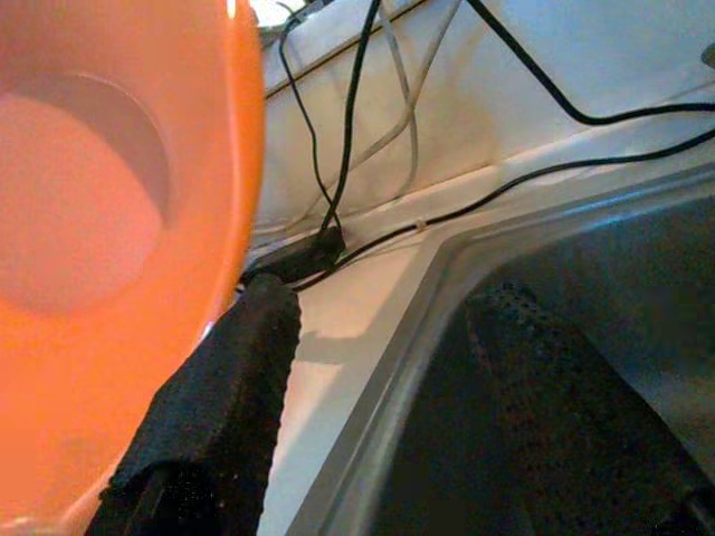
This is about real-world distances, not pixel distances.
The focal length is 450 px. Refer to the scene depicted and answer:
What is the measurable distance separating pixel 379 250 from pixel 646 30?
314mm

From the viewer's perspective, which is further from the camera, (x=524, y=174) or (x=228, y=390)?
(x=524, y=174)

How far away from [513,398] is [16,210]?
7.57 inches

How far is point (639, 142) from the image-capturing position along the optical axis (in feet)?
1.275

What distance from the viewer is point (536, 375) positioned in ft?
0.243

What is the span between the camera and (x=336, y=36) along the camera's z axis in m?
0.437

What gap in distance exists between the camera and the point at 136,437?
0.062m

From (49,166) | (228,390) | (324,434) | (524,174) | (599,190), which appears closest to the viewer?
(228,390)

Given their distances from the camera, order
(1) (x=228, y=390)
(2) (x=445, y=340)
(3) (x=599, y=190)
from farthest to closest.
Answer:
(3) (x=599, y=190) > (2) (x=445, y=340) > (1) (x=228, y=390)

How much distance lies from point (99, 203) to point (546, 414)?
0.173 metres

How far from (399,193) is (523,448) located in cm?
46.3

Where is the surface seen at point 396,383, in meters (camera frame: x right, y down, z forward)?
(0.024, 0.077, 0.282)

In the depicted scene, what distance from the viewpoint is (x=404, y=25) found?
16.48 inches

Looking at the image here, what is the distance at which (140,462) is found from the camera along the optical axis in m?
0.058

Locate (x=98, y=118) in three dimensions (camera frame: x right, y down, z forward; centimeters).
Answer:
(-10.1, -5.6, 17.2)

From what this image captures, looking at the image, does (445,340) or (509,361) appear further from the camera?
(445,340)

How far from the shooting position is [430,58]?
37.7cm

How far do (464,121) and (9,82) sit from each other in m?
0.377

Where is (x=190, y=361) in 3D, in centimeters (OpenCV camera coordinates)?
(-2.7, 1.6, 7.2)

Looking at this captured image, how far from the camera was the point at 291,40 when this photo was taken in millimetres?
456

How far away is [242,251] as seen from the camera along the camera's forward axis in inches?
4.15

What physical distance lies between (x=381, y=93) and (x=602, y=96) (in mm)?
206

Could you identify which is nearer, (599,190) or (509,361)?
(509,361)
